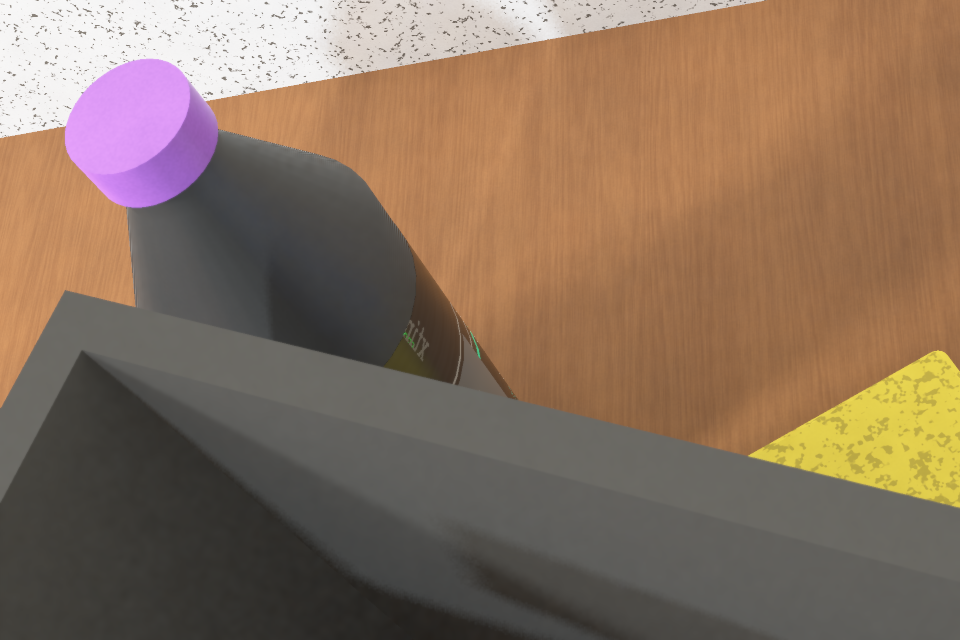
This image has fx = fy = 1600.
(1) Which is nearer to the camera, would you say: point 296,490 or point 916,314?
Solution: Point 296,490.
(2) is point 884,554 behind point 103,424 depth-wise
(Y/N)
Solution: N.
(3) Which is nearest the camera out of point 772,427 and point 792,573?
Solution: Point 792,573.
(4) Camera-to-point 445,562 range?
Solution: Around 338 millimeters.
